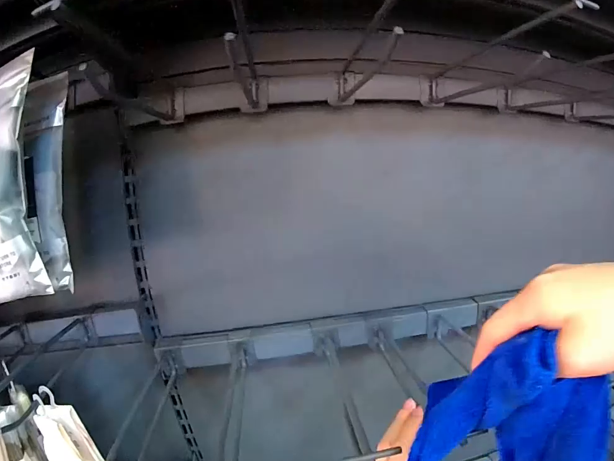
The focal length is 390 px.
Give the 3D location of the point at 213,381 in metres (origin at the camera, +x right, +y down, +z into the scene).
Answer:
(-0.128, 0.185, 0.458)

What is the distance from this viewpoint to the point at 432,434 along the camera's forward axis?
172 millimetres

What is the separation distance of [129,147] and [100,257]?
0.13 m

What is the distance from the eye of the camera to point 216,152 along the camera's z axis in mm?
409

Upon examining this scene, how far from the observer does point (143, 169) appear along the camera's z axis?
409mm

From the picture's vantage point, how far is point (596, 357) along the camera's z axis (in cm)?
11.9

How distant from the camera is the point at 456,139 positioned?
417 mm

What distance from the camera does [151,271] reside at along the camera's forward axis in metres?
0.43

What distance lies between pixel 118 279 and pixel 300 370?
253 mm

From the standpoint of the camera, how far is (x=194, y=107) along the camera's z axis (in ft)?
1.24

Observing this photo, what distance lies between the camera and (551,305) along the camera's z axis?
0.465 ft

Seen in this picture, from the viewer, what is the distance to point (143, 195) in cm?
41.3

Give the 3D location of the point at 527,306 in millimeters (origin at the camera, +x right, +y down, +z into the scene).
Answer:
(102, 34, 154)

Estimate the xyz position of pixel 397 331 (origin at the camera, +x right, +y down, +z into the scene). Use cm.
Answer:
(10.4, 11.8, 42.6)
